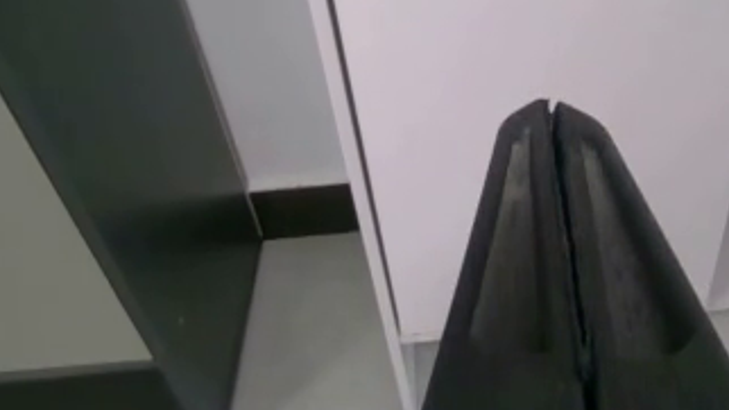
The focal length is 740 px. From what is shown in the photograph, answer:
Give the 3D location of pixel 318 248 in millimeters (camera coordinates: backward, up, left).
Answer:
(-856, -48, 48)

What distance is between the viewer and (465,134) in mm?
442

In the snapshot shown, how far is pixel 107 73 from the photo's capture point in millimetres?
545

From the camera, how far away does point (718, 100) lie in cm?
41.2

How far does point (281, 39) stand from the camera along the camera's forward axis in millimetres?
711

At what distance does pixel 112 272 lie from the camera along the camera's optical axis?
1.773 ft

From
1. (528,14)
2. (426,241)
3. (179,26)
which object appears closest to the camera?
(528,14)

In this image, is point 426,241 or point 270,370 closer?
point 426,241

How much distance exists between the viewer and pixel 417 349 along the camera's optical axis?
650 mm

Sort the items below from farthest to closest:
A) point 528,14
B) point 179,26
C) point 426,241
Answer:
1. point 179,26
2. point 426,241
3. point 528,14

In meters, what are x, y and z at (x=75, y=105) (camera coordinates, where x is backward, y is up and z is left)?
(-0.501, 0.064, 0.179)

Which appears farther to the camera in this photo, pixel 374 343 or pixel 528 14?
pixel 374 343

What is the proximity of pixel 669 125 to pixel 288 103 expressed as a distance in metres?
0.425

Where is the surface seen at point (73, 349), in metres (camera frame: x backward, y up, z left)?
(-0.598, -0.106, 0.210)

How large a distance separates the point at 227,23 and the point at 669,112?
432 mm

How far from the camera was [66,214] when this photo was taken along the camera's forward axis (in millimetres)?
501

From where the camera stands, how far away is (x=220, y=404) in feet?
2.321

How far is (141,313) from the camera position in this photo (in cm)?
57.2

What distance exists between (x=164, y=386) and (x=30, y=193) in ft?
0.695

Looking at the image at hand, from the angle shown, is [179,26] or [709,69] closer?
[709,69]

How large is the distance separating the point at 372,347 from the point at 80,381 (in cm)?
25.5

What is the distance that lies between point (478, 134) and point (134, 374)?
0.349 metres

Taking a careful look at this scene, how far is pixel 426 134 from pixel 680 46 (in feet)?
0.513
